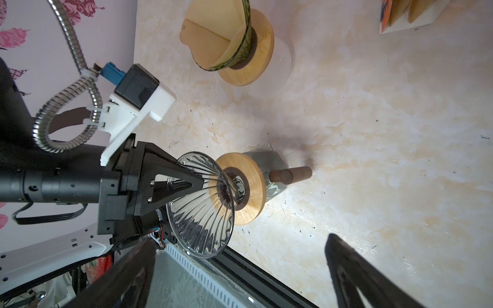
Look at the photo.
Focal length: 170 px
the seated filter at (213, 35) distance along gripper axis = 8.7 in.
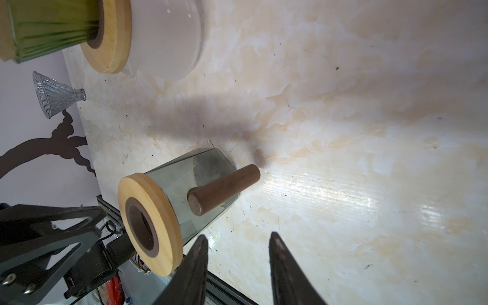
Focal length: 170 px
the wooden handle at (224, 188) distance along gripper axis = 2.1 in.
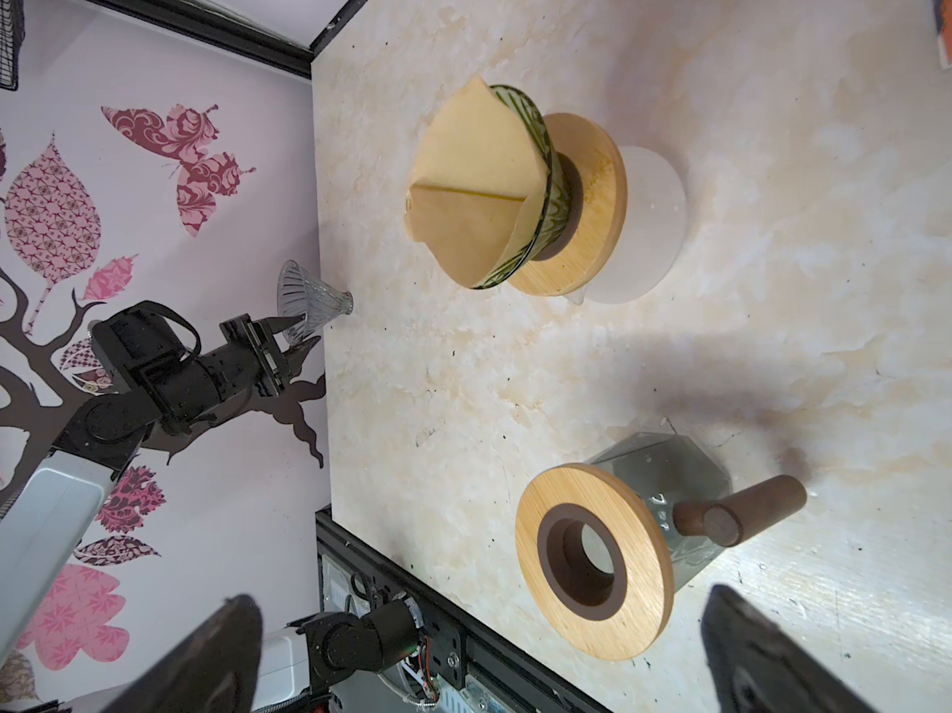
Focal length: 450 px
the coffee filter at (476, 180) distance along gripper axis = 8.6 in.
